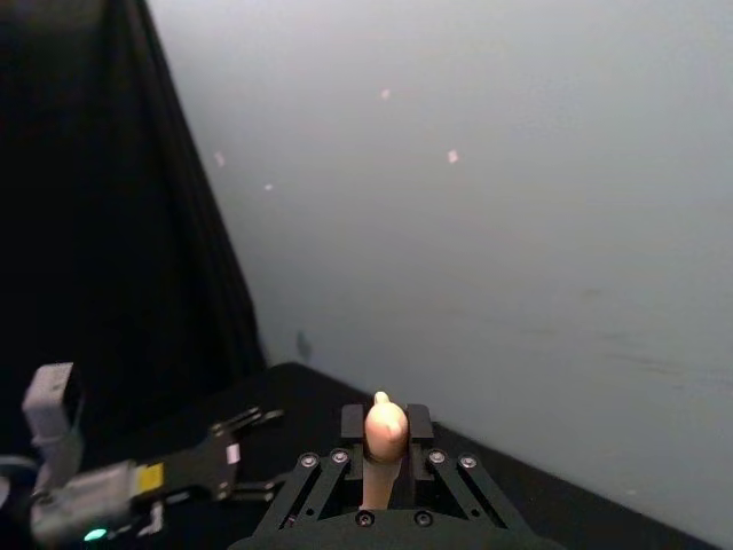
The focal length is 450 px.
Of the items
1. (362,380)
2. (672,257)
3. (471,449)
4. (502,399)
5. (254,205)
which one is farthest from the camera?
(254,205)

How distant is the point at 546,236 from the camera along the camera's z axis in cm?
41.6

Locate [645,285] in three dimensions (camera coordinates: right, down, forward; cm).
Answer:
(22.6, 0.8, 36.0)

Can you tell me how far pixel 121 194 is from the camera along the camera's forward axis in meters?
0.95

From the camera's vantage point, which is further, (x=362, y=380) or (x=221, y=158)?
(x=221, y=158)

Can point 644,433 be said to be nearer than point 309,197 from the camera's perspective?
Yes

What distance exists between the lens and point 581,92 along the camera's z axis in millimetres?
351

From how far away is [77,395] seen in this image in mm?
357

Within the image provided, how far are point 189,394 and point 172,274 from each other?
290mm

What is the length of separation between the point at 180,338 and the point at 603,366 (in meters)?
0.91

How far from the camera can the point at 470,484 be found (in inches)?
5.07

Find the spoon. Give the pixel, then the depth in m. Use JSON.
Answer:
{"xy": [385, 441], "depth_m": 0.149}

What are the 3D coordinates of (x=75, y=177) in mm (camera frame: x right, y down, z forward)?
(-582, -198, 900)

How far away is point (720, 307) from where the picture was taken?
324mm

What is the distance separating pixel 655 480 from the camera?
407mm

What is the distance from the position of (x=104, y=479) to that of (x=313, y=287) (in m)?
0.46

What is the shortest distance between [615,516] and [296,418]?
47.5cm

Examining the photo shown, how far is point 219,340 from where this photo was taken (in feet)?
3.52
